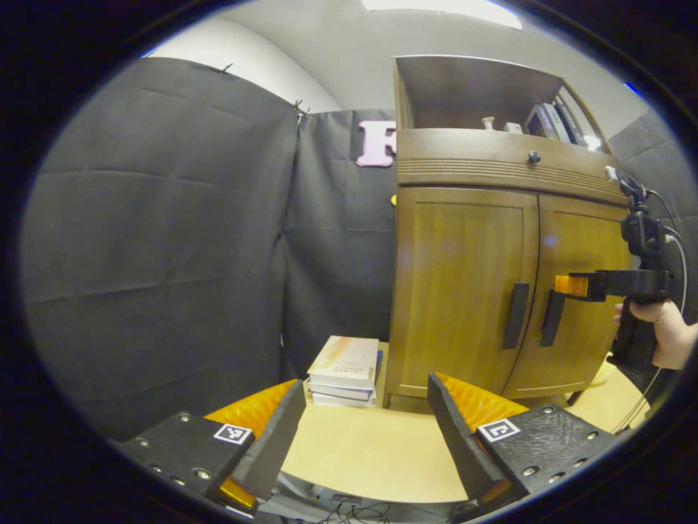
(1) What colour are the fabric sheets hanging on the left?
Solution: Black or dark grey.
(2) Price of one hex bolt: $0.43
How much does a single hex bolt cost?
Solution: A single hex bolt costs $0.43.
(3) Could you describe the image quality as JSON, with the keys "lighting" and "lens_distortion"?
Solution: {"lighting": "bright indoor light with dark corners", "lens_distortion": "strong fisheye"}
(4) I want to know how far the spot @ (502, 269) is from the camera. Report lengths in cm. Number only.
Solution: 39.0
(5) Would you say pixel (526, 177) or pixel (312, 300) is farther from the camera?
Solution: pixel (312, 300)
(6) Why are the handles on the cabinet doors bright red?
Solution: They're black, not red.
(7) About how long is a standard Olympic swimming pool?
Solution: 50 metres
